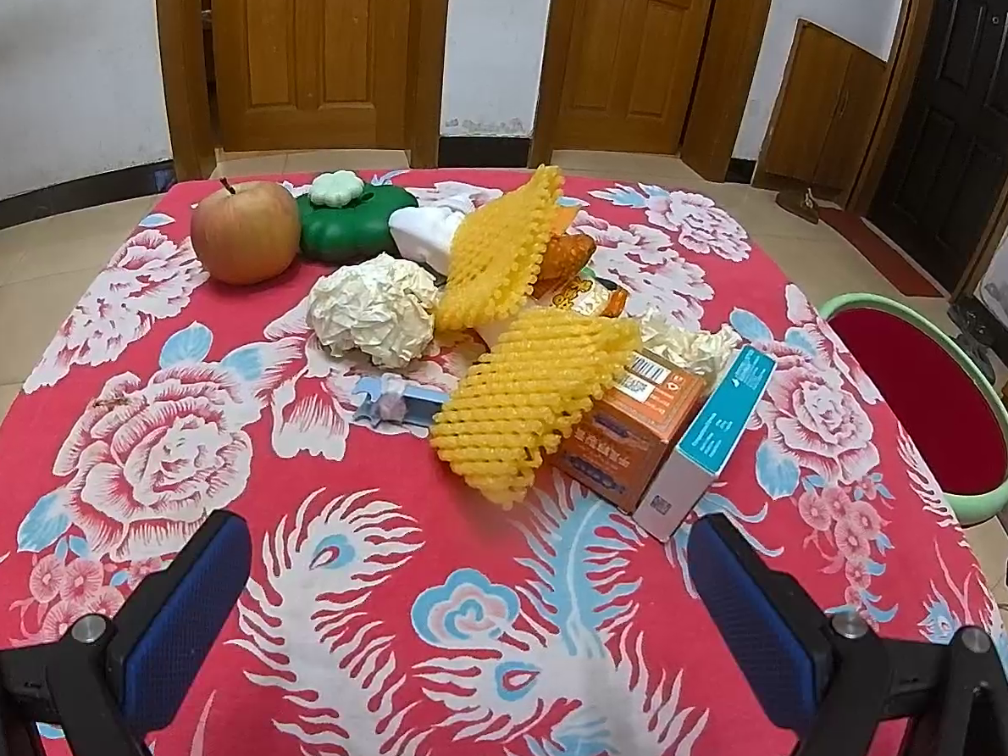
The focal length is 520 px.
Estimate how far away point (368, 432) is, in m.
0.232
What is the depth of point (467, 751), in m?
0.134
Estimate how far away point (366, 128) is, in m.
1.882
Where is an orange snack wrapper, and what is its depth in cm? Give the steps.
Location: (569, 259)
Opposite edges: (547, 295), (579, 232)
Span in pixels = sqrt((579 - 547)^2 + (295 - 232)^2) = 71 px
Actual span ≈ 3.9 cm
Distance from the camera = focal length * actual span / span in pixels = 520 * 3.9 / 71 = 28.6 cm
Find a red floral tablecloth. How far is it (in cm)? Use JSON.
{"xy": [345, 721], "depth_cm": 13.7}
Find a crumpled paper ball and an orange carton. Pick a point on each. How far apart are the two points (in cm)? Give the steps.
Crumpled paper ball: at (374, 320), depth ≈ 23.8 cm
Orange carton: at (637, 433), depth ≈ 18.4 cm
Difference across the image ≈ 11.5 cm
Depth difference = 23.8 - 18.4 = 5.4 cm
Total distance = sqrt(difference across the image^2 + depth difference^2) = sqrt(11.5^2 + 5.4^2) = 12.7 cm
